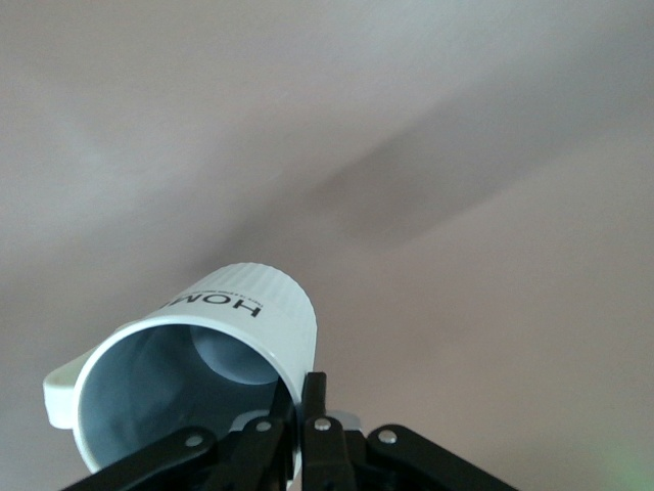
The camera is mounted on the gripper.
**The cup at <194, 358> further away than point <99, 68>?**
No

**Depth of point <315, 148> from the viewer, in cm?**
31.9 cm

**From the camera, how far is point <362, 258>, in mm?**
356 mm

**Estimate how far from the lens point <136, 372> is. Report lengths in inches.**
6.8 in

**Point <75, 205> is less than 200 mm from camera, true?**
No

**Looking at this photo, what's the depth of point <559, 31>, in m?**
0.277 m

